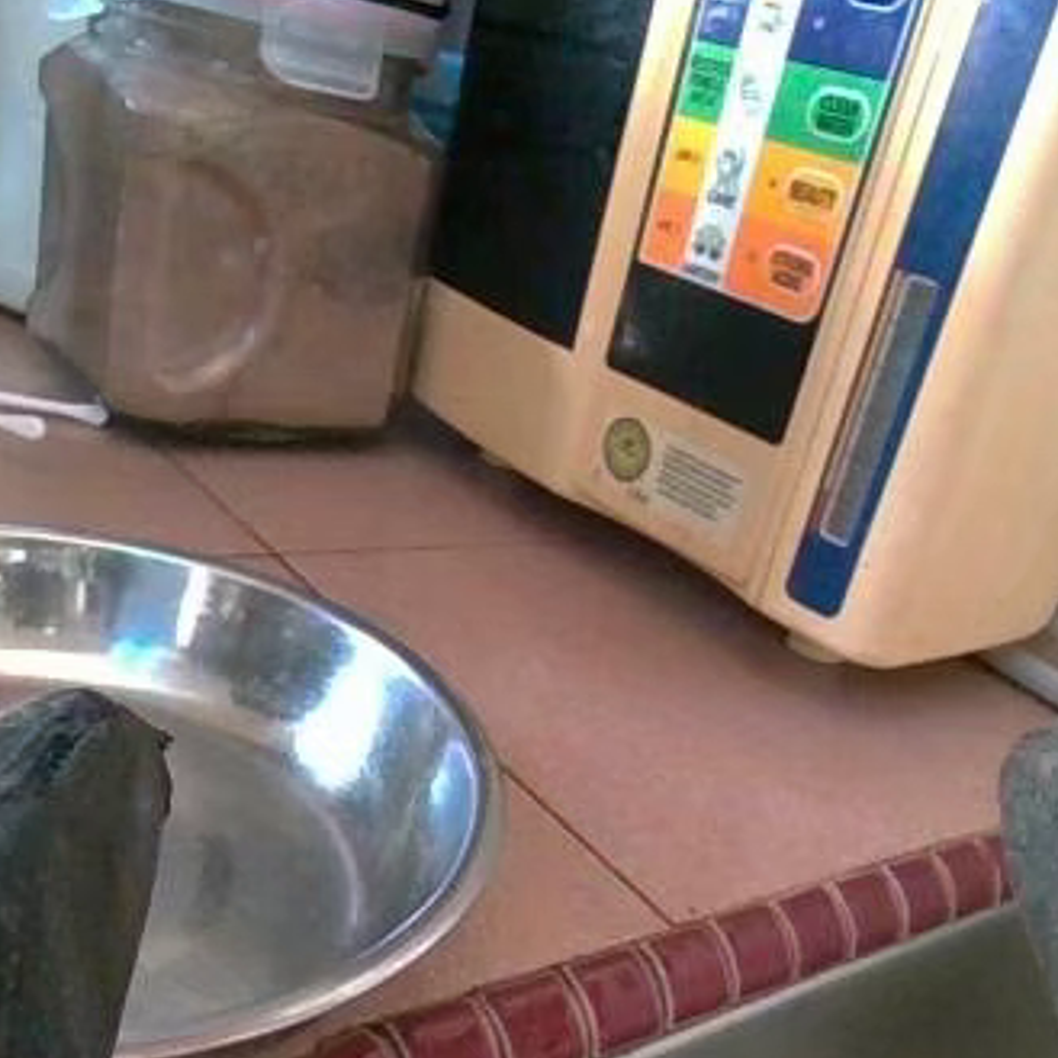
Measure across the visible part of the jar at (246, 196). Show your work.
Real size ≈ 12.6 cm
Opposite edges: (48, 176), (425, 215)
Apparent size = √((425 − 48)² + (215 − 176)²) = 379 px
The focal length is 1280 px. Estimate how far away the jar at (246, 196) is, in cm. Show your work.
Depth = focal length × real size ÷ apparent size = 1280 × 12.6 ÷ 379 = 42.6 cm
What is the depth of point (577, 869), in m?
0.268
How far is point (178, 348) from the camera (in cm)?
40.8
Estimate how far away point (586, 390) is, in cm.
39.0
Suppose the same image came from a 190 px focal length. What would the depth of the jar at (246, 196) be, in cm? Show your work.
Depth = focal length × real size ÷ apparent size = 190 × 12.6 ÷ 379 = 6.3 cm
